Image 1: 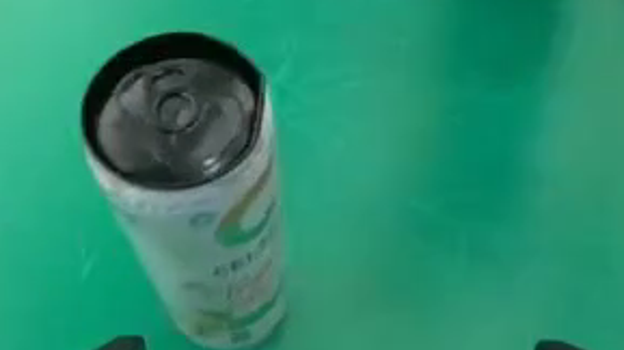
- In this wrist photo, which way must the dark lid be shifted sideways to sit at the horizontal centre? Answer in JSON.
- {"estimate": "right"}
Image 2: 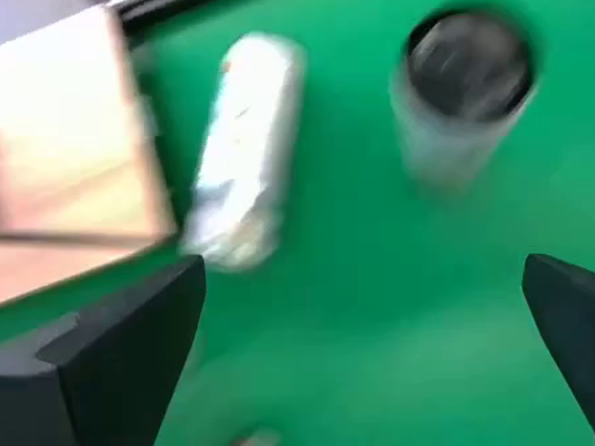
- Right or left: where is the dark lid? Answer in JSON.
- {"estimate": "right"}
